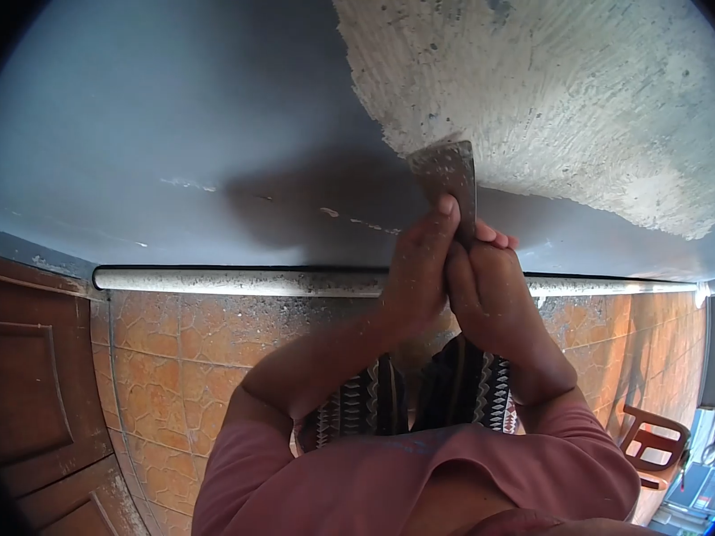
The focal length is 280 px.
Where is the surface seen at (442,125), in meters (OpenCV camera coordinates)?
(0.058, -0.100, 0.166)

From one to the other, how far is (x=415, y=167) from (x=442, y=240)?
0.207 feet

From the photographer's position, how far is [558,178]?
0.207m

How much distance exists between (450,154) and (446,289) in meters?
0.103

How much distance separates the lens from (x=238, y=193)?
0.857 feet

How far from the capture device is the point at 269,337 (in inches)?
25.34

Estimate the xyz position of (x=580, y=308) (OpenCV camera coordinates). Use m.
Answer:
(0.786, 0.139, 0.728)

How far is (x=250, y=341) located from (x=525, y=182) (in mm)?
654

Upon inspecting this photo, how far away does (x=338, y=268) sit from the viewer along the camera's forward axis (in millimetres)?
640

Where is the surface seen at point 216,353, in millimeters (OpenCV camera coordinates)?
(-364, 215, 616)

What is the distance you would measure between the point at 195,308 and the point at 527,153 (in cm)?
75.5

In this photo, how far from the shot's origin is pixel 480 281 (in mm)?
189

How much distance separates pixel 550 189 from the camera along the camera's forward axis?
23.0 cm

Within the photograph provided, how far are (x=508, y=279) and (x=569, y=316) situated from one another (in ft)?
2.739

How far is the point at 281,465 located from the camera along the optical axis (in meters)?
0.183

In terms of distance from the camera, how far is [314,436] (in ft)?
1.026

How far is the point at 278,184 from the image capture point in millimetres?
250
